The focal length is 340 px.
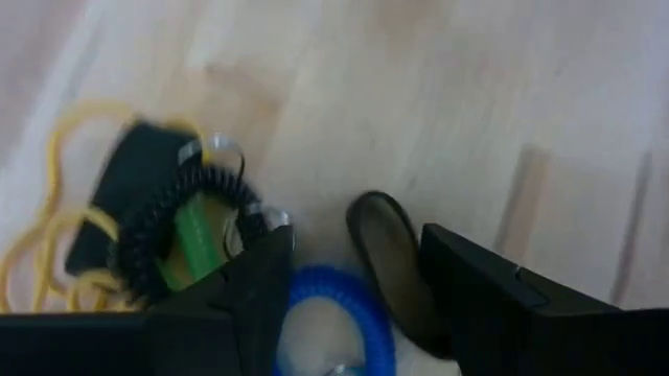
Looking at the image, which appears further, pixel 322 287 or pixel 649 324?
pixel 322 287

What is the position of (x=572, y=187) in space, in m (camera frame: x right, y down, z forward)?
(0.092, 0.001, 0.130)

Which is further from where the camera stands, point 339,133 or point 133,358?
point 339,133

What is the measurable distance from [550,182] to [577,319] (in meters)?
0.10

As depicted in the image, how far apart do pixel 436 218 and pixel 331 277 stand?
0.05 m

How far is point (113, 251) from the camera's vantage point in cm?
10.6

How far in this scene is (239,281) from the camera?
70 millimetres

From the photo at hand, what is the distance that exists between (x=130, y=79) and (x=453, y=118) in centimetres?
12.6

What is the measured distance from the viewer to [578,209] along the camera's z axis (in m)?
0.13

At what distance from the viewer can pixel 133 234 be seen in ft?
0.34

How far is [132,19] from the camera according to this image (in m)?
0.13

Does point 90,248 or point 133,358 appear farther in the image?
point 90,248

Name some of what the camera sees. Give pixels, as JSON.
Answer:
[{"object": "blue coil ring", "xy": [337, 312]}]

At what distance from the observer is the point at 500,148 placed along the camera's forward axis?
0.432ft

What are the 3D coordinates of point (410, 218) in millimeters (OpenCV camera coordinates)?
(29, 12, 129)

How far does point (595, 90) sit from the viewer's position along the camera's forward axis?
0.13 metres

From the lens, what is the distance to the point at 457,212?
0.425 ft

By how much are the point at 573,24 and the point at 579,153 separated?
0.170ft
